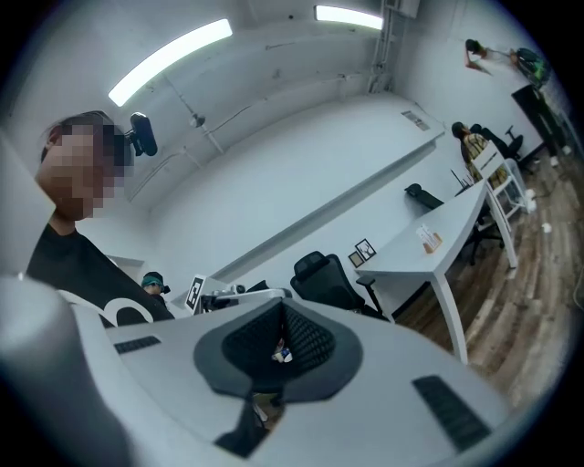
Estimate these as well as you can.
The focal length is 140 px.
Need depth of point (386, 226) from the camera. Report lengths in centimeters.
136.1 cm

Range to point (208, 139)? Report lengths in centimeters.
141.3 cm

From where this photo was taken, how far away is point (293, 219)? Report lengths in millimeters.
1377 mm

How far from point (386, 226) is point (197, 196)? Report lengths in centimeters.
235.4 cm

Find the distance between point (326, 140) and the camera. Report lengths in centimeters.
156.5 cm

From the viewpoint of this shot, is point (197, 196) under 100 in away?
yes

